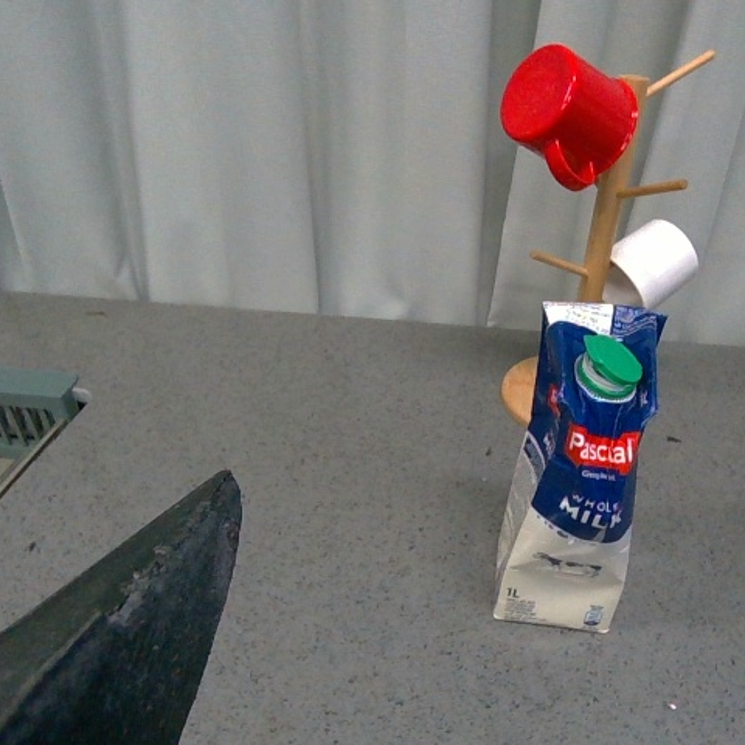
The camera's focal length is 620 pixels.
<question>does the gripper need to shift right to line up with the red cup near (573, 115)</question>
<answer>yes</answer>
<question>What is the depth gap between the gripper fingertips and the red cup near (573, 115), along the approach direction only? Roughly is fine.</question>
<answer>About 35cm, forward only.</answer>
